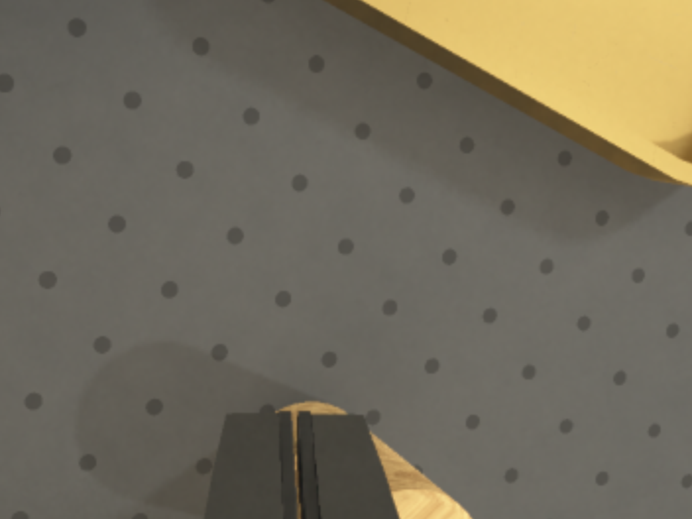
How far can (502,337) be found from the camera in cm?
26.4

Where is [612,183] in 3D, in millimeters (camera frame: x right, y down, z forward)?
(64, -18, 268)

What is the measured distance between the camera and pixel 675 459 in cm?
28.9

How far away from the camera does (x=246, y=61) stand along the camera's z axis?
0.751ft

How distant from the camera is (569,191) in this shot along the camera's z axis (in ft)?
0.865

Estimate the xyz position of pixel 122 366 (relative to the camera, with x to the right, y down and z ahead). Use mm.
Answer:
(-48, 23, 230)

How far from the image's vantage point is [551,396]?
0.891ft

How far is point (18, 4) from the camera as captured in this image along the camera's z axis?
209 millimetres

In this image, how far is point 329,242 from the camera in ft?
0.797

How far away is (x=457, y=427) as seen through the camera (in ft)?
0.864

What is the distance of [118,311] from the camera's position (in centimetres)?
22.8

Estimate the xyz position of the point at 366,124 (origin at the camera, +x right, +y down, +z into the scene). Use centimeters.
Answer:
(0.5, -3.0, 24.1)
